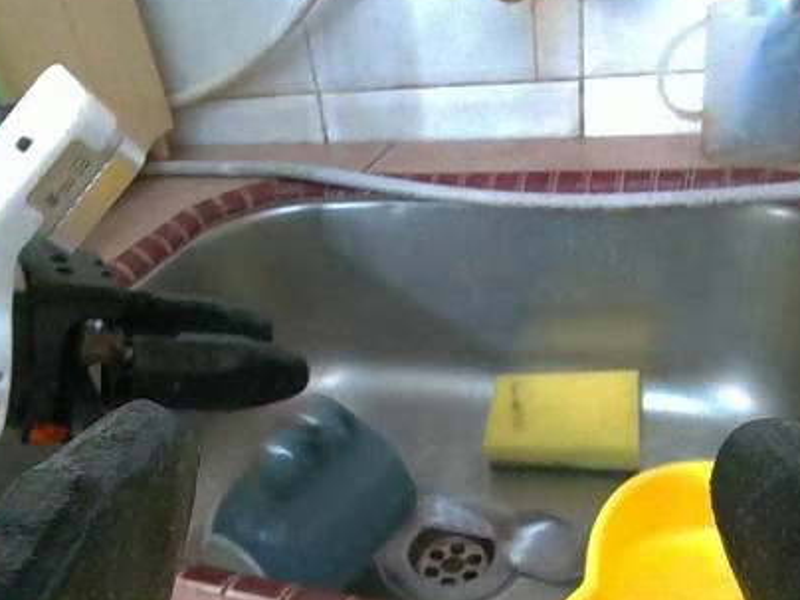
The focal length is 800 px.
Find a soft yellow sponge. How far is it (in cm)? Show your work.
Location: (569, 418)
Opposite edges: (488, 419), (638, 419)
Apparent span = 638 - 488 = 150 px
Physical span ~ 9.3 cm
Distance from the camera = focal length * physical span / apparent span = 800 * 9.3 / 150 = 49.6 cm
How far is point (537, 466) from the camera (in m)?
0.50
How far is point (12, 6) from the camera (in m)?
0.46
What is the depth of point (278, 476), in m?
0.42
